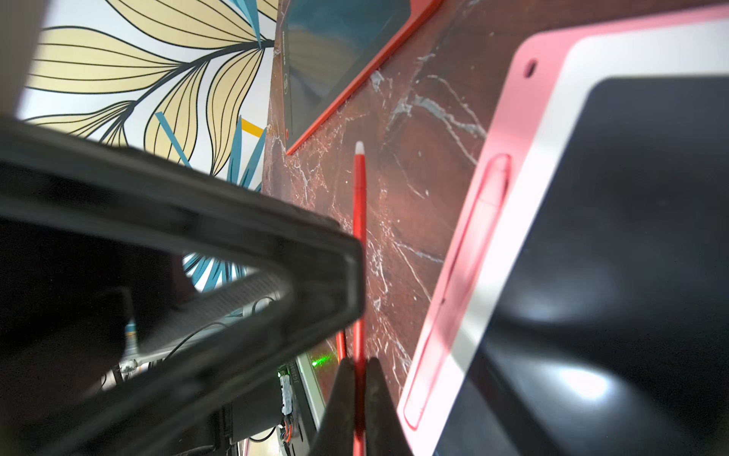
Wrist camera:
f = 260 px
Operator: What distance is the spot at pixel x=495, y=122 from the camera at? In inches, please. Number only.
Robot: 3.4
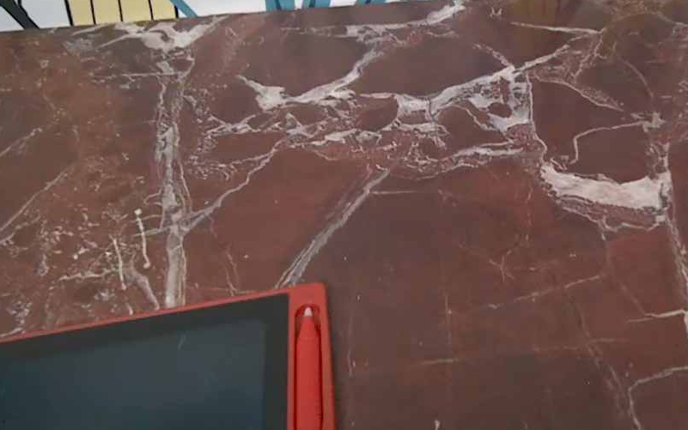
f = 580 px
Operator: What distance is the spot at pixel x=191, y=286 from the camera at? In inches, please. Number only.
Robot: 10.8
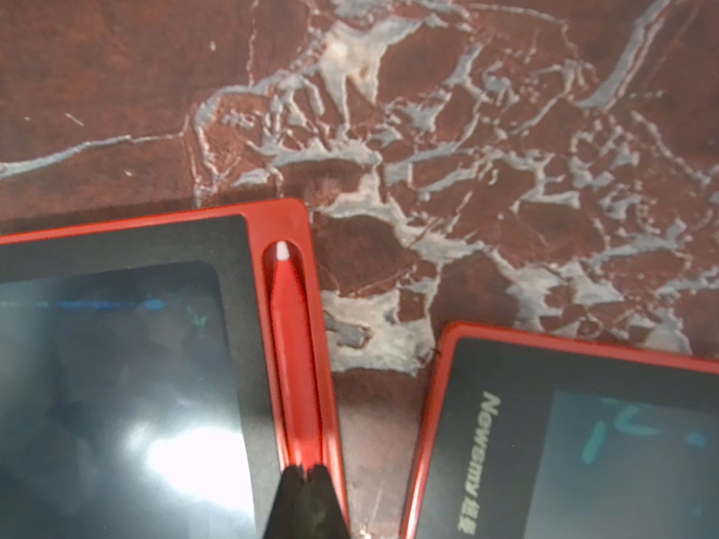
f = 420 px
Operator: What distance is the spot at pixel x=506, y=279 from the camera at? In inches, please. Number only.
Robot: 4.4
